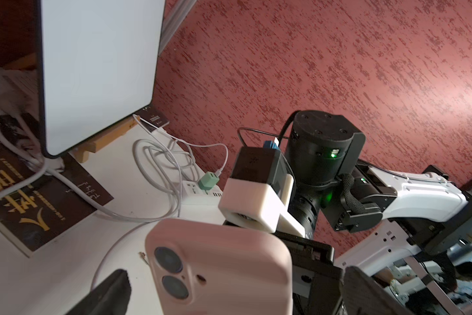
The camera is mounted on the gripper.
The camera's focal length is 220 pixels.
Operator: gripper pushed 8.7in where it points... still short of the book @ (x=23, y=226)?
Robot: no
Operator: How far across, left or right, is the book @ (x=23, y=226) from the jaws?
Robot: For the book @ (x=23, y=226): 10.6in to the left.
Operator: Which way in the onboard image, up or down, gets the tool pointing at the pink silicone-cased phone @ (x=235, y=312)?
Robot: Down in the wrist-cam view.
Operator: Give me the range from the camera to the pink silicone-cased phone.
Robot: 4.2in from the camera.
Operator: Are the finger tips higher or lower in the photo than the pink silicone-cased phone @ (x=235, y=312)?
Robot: In the photo, the finger tips appear higher than the pink silicone-cased phone @ (x=235, y=312).
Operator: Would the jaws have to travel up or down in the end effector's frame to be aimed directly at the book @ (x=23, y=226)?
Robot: It's down in the gripper's frame.
